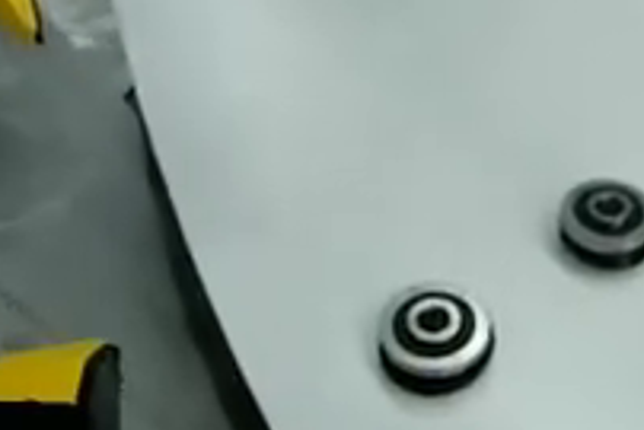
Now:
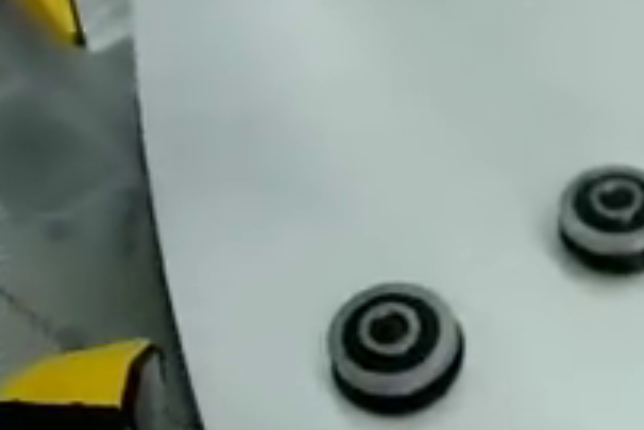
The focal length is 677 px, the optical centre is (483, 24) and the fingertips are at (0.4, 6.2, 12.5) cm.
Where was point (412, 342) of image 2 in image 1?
[454, 332]
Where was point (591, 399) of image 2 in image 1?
[601, 376]
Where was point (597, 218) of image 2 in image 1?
[594, 222]
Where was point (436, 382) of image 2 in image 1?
[472, 367]
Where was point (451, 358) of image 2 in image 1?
[484, 346]
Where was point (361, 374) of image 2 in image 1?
[408, 358]
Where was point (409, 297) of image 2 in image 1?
[448, 294]
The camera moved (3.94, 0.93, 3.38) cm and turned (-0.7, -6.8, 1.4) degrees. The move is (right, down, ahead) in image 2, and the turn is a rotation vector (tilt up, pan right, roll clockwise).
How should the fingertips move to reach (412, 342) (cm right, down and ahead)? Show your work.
In image 1: (454, 332)
Lens distortion: large, but it mostly cancels out here
With the camera's turn undone = (454, 332) rotated by (0.7, 6.8, -1.4) degrees = (542, 322)
Parallax in x = 542 - 412 = 130 px
Pixels from centre = 542 - 483 = 59 px
Depth = (focal length * move right - pixels from centre * move ahead) / parallax = (677 * 3.94 - 59 * 3.38) / 130 = (2667.38 - 199.42) / 130 = 2467.96 / 130 = 19.0 cm
Right of the camera ~ -2.2 cm
Down from the camera ~ 9.7 cm
Offset = (right, down, depth) - fingertips = (-2.2, 9.7, 19.0) - (0.4, 6.2, 12.5) = (-2.6, 3.5, 6.5) cm
Between the fingers? no
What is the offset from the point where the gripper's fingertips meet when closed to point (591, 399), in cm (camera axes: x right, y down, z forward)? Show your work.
In image 1: (601, 376)
Lens distortion: large, but it mostly cancels out here
With the camera's turn undone = (601, 376) rotated by (0.7, 6.8, -1.4) degrees = (694, 372)
Parallax in x = 694 - 591 = 103 px
Pixels from centre = 694 - 483 = 211 px
Depth = (focal length * move right - pixels from centre * move ahead) / parallax = (677 * 3.94 - 211 * 3.38) / 103 = (2667.38 - 713.18) / 103 = 1954.2 / 103 = 19.0 cm
Right of the camera ~ 3.4 cm
Down from the camera ~ 12.0 cm
Offset = (right, down, depth) - fingertips = (3.4, 12.0, 19.0) - (0.4, 6.2, 12.5) = (3.0, 5.8, 6.5) cm
Between the fingers? no
